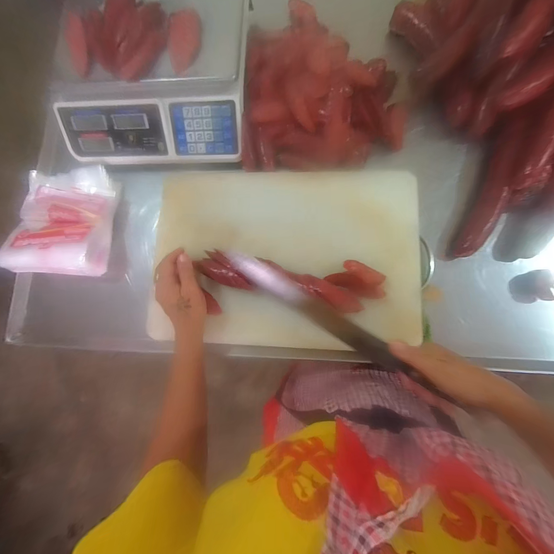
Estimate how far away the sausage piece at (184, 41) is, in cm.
39.6
